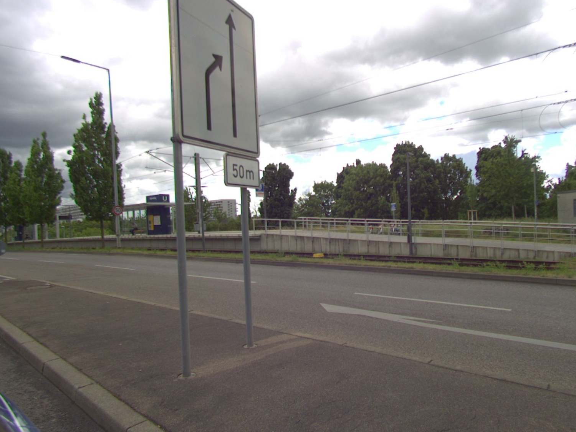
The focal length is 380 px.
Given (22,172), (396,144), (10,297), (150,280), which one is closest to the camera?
(10,297)

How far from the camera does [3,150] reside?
41.9 meters

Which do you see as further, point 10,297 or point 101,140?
point 101,140

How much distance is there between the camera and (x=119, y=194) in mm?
27199

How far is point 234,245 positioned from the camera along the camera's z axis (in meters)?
26.0

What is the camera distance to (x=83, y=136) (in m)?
26.8

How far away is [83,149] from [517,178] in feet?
105

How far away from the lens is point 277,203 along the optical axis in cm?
6396

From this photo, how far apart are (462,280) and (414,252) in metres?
8.42

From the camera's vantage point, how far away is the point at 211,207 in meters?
56.1

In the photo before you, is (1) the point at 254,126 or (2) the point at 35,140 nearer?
(1) the point at 254,126

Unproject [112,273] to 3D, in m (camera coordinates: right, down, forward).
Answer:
(-5.88, 1.89, 13.31)

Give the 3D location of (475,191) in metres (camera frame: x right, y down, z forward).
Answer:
(17.24, -2.23, 34.18)

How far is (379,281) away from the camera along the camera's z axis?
947 centimetres

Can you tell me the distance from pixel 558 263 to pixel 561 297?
279 inches

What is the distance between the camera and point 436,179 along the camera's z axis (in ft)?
141

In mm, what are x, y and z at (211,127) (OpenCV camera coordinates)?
(-729, -829, 3768)

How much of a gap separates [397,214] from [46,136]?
32905mm

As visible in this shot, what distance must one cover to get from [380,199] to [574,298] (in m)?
35.3

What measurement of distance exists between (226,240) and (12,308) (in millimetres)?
19540

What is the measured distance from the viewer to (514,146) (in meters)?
29.7

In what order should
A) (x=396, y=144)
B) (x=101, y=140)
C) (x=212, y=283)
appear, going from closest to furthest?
(x=212, y=283)
(x=101, y=140)
(x=396, y=144)
